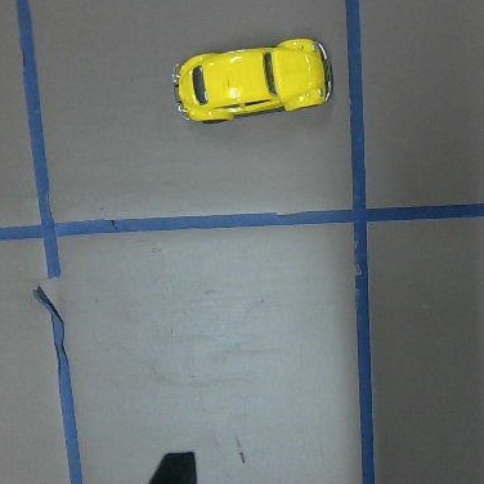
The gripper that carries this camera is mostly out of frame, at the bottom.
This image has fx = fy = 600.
The horizontal offset in the image from the tool tip to the yellow beetle car is 4.2 centimeters left.
Counting only the direction the gripper points, the yellow beetle car is ahead of the jaw tips by 27.6 centimeters.
